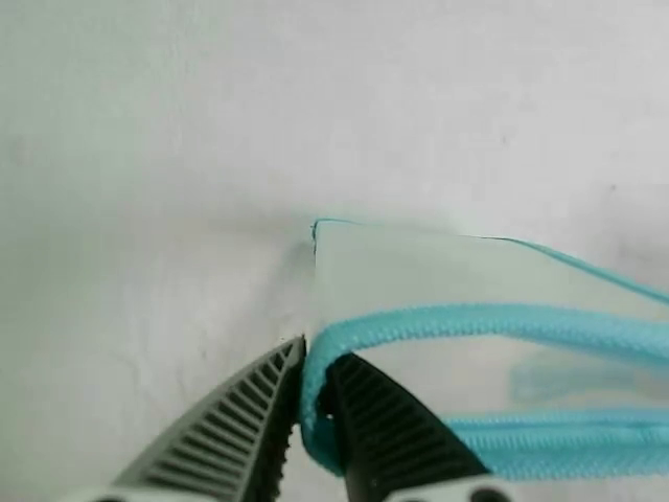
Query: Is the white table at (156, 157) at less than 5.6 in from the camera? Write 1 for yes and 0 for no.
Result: 0
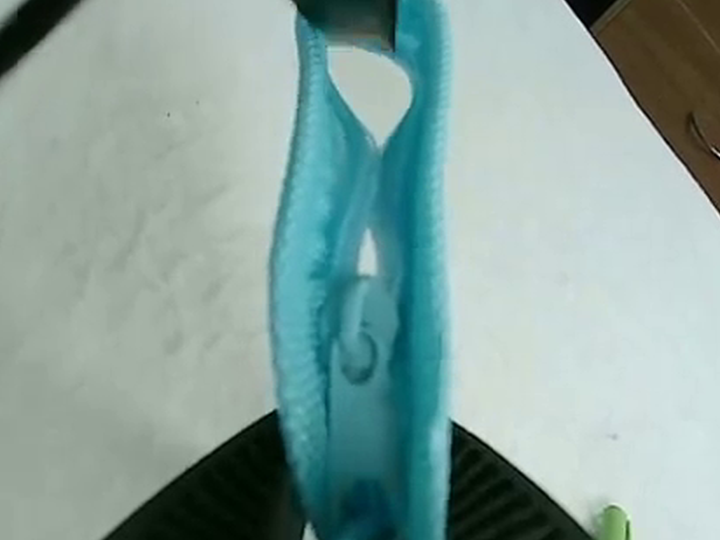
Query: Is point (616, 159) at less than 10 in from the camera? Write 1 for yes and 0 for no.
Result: 0
